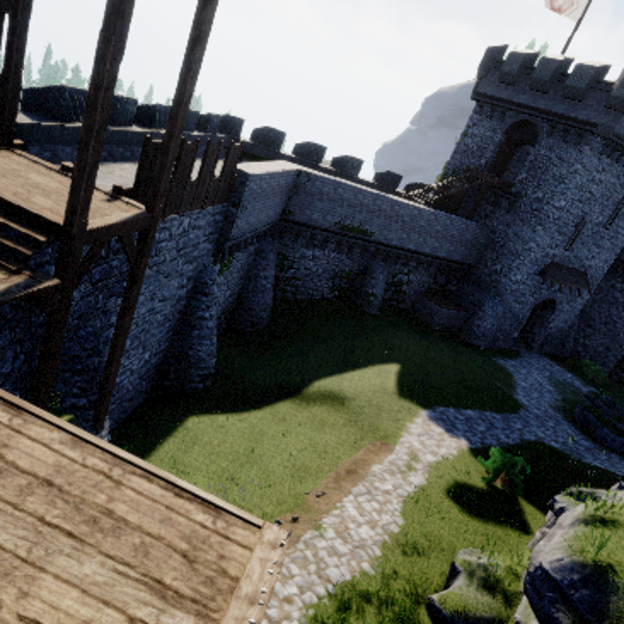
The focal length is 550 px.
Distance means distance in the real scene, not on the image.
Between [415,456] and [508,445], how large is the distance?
6055 mm

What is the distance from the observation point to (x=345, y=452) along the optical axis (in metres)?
19.9

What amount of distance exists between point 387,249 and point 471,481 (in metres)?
17.5

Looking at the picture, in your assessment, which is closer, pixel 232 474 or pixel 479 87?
pixel 232 474

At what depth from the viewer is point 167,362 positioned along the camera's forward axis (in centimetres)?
2112

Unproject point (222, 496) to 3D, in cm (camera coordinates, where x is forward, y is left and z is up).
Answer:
(1404, 241, -499)

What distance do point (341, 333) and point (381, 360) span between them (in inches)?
120

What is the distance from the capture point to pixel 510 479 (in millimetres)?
20857

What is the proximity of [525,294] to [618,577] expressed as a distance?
30.8m

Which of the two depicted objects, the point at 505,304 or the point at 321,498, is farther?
the point at 505,304

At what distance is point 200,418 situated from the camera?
66.9ft

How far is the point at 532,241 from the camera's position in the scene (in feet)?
119

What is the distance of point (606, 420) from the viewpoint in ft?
96.2

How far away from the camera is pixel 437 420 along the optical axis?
77.1 ft

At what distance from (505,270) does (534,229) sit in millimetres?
2987

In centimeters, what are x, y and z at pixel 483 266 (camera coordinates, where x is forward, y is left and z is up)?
(3880, -1150, 285)

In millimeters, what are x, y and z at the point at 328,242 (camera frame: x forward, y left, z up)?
(31813, -810, 3773)

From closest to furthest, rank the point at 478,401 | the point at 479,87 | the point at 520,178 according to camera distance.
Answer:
the point at 478,401 < the point at 520,178 < the point at 479,87

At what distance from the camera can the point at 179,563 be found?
4.54 m

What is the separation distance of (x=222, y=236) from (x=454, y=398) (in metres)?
13.5

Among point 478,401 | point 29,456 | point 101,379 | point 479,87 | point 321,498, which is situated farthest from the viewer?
point 479,87

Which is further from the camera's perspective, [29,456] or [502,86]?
[502,86]

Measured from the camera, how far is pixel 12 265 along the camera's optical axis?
8.52 meters
